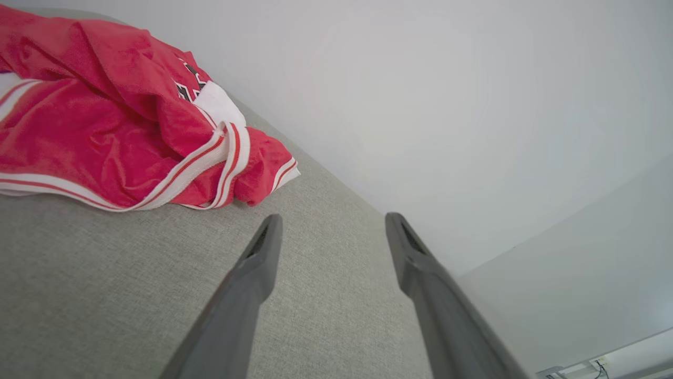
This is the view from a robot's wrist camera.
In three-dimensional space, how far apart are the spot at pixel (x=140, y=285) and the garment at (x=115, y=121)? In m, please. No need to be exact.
around 0.13 metres

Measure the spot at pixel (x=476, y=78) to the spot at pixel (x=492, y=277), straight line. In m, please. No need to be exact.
around 0.68 metres

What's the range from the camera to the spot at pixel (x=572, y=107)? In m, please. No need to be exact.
around 0.54 metres

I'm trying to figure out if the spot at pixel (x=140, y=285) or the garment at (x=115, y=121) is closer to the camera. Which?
the spot at pixel (x=140, y=285)

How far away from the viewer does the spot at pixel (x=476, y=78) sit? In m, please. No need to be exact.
around 0.52 metres

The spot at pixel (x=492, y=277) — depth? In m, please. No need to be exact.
around 0.86 metres

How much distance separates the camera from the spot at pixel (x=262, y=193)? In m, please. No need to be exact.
around 0.24 metres

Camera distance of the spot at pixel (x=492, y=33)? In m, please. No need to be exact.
around 0.48 metres

